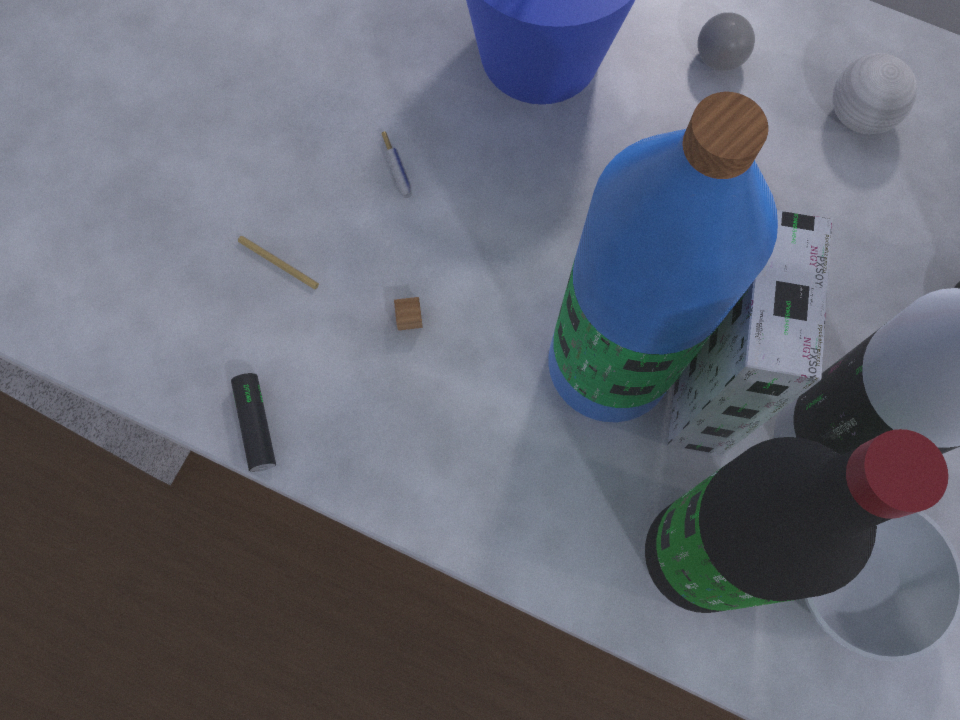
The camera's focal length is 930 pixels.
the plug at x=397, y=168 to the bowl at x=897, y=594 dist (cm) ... 45.4
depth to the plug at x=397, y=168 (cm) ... 69.1
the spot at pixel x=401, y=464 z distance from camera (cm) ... 63.5
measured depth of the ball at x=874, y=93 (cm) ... 66.9
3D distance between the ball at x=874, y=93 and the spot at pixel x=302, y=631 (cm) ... 119.4
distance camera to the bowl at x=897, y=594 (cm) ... 61.1
